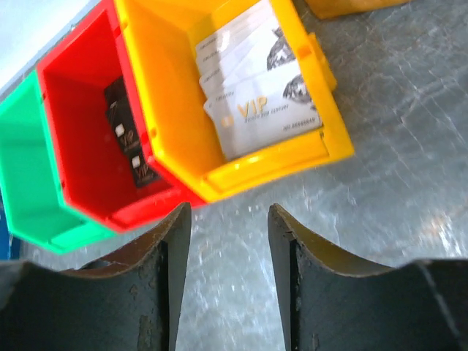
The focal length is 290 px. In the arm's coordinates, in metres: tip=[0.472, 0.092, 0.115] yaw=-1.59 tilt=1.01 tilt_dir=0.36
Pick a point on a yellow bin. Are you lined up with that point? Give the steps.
Yellow bin: pixel (265, 162)
Going straight down, the gripper lands at: (291, 199)
Error right in the image ≈ -0.005 m
Error up in the image ≈ 0.028 m
Image right, in the arm's axes = (cos(yaw), sin(yaw)) = (cos(-1.59), sin(-1.59)) = (-0.019, -1.000)
Image up, in the arm's axes = (-sin(yaw), cos(yaw)) = (1.000, -0.019)
Move = error right × image right + error up × image up = -0.005 × (-0.019, -1.000) + 0.028 × (1.000, -0.019) = (0.028, 0.004) m
Target = tip + move = (0.472, 0.092) + (0.028, 0.004) = (0.500, 0.096) m
Length of the move = √(0.028² + 0.004²) = 0.028 m
Lined up (within 0.02 m)? 0.028 ≥ 0.02, so no
